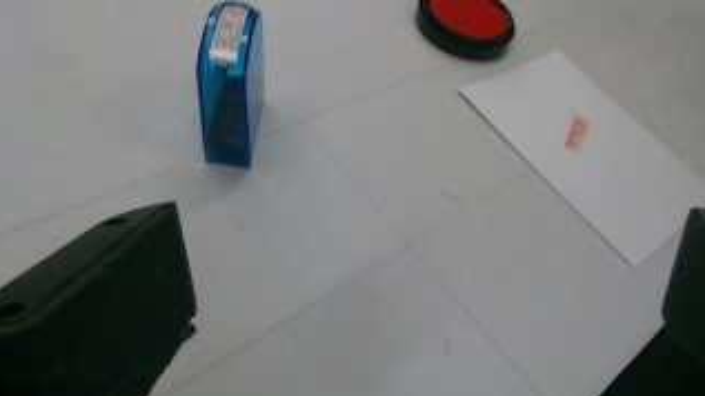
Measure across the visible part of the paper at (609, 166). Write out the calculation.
Physical span ≈ 14.4 cm
Edge pixels: (514, 70), (674, 231)
Span in pixels = √((674 − 514)² + (231 − 70)²) = 227 px
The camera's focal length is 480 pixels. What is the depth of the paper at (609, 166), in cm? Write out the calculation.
Depth = focal length × physical span / span in pixels = 480 × 14.4 / 227 = 30.4 cm
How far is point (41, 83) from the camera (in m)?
0.229
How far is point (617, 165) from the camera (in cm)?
29.9
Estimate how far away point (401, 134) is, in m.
0.269
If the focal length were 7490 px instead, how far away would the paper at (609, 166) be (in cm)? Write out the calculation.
Depth = focal length × physical span / span in pixels = 7490 × 14.4 / 227 = 475.1 cm
